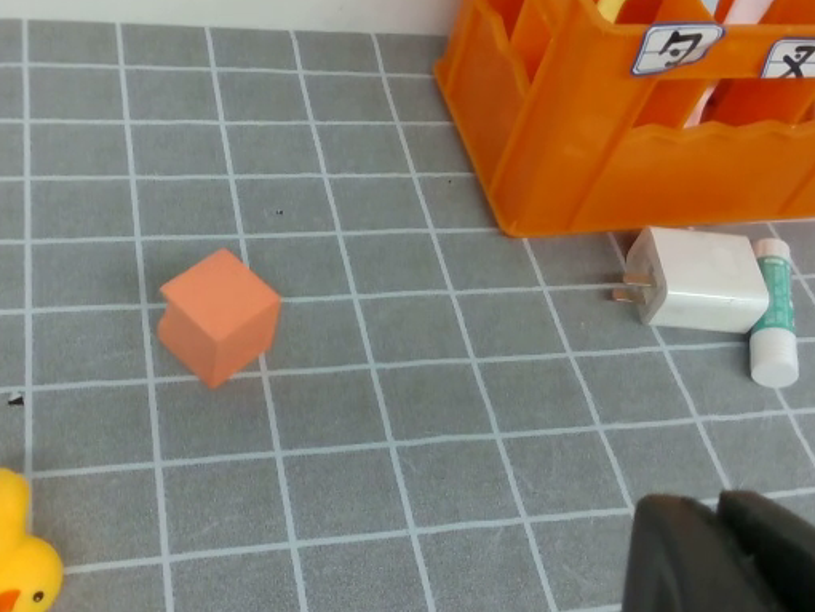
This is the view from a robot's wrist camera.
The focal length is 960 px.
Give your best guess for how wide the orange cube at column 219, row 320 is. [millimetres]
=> 48 mm
